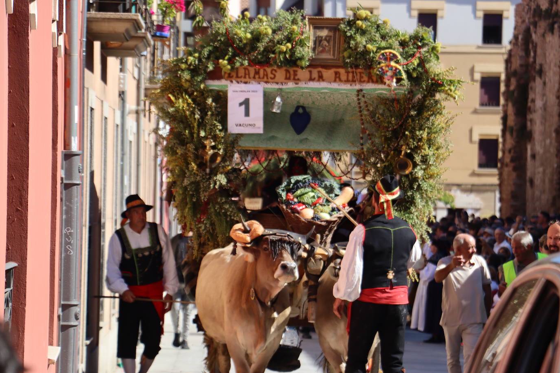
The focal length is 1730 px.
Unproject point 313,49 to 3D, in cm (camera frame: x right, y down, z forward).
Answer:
(36, -145, 1831)

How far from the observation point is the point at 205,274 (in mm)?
17562

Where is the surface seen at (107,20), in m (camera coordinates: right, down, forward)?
(-1.96, -1.89, 19.73)

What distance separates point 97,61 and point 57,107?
25.9 ft

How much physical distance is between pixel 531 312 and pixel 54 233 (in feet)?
27.5

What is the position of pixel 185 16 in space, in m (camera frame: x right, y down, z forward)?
(-3.70, -6.67, 67.75)

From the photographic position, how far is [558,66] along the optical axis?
4650 centimetres

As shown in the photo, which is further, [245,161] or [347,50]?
[245,161]

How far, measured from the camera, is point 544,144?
5084 cm

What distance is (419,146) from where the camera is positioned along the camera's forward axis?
18078 millimetres

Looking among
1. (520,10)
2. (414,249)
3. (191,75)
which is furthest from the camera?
(520,10)

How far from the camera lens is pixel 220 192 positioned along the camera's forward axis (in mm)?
18422

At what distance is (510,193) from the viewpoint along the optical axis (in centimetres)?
6294

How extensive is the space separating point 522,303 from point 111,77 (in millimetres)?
18740

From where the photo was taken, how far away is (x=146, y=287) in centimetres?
1764

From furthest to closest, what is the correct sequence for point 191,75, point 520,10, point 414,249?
point 520,10
point 191,75
point 414,249

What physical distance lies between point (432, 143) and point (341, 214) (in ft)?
4.65

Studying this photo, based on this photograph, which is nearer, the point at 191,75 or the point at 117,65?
the point at 191,75

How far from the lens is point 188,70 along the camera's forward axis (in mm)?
17938

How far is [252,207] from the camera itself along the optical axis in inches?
781

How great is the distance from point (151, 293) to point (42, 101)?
6.27 m

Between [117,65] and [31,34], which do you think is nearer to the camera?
[31,34]

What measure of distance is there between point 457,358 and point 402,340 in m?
2.53
